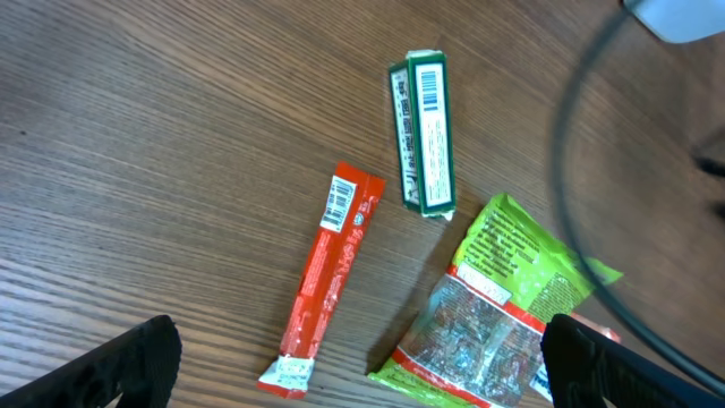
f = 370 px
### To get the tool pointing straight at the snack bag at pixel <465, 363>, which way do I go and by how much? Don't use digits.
seven centimetres right; fifteen centimetres down

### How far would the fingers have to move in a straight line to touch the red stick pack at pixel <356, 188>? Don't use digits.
fifteen centimetres

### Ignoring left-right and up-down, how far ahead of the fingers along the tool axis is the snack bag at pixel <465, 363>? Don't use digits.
twelve centimetres

